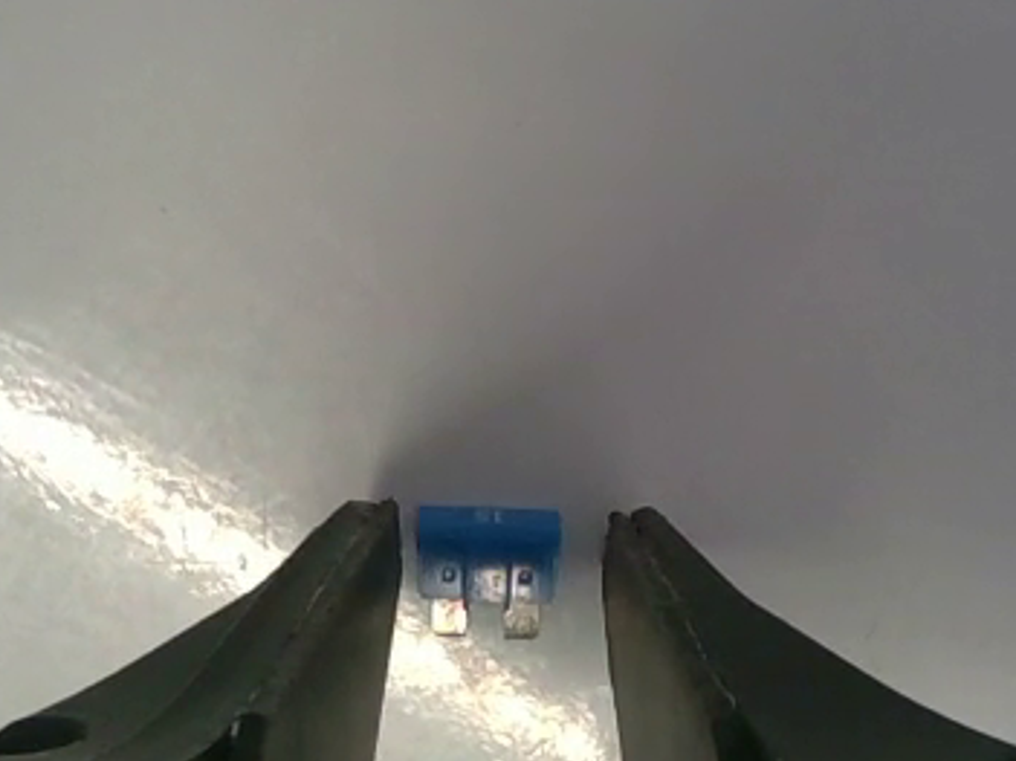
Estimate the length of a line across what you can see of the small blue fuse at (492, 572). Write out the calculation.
True size ≈ 1.9 cm
Endpoints: (418, 572), (557, 572)
Apparent size = 557 − 418 = 139 px
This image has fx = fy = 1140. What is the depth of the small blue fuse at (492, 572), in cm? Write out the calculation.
Distance = focal length × true size ÷ apparent size = 1140 × 1.9 ÷ 139 = 15.6 cm
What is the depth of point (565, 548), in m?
0.154
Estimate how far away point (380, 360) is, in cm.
14.6
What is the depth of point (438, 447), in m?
0.149
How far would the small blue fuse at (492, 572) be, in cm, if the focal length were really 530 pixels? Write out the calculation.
Distance = focal length × true size ÷ apparent size = 530 × 1.9 ÷ 139 = 7.2 cm
